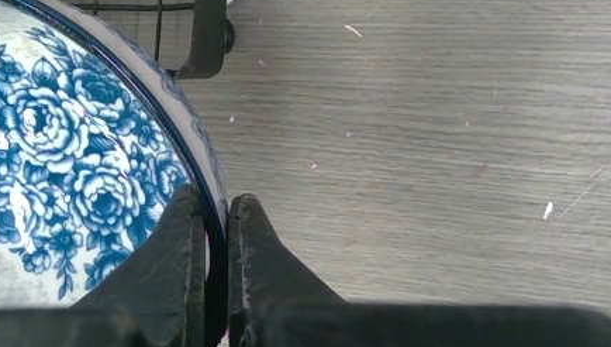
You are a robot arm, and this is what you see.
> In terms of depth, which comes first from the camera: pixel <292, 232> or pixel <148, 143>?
pixel <148, 143>
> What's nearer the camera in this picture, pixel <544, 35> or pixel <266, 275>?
pixel <266, 275>
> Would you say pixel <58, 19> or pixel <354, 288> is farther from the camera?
pixel <354, 288>
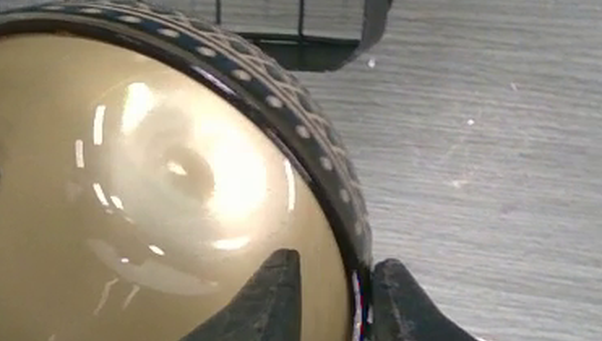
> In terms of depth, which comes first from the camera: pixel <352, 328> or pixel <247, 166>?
pixel <352, 328>
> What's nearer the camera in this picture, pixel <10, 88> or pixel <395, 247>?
pixel <10, 88>
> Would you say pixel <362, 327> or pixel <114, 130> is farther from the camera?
pixel <114, 130>
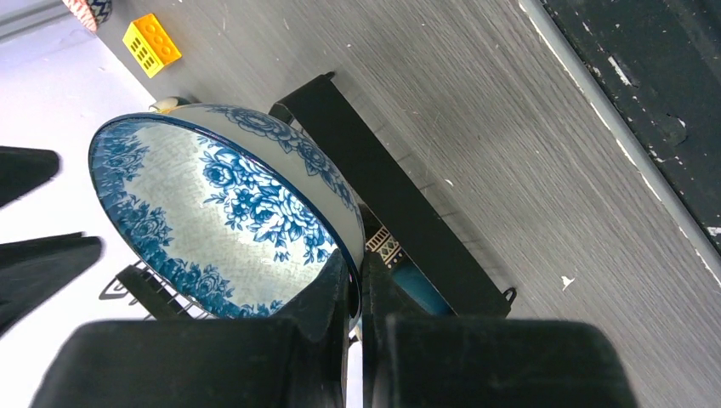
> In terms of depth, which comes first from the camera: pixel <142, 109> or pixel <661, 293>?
pixel <661, 293>
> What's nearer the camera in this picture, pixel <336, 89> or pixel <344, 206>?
pixel <344, 206>
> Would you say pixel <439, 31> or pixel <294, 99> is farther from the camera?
pixel <294, 99>
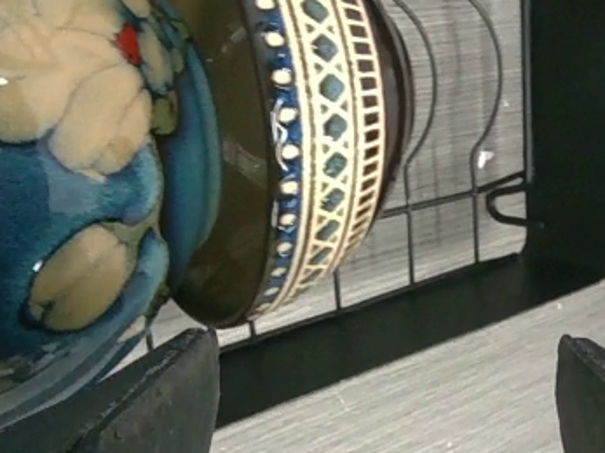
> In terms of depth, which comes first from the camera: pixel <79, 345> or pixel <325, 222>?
pixel <79, 345>
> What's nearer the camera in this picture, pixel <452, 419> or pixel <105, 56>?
pixel <105, 56>
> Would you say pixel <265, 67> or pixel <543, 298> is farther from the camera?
pixel <543, 298>
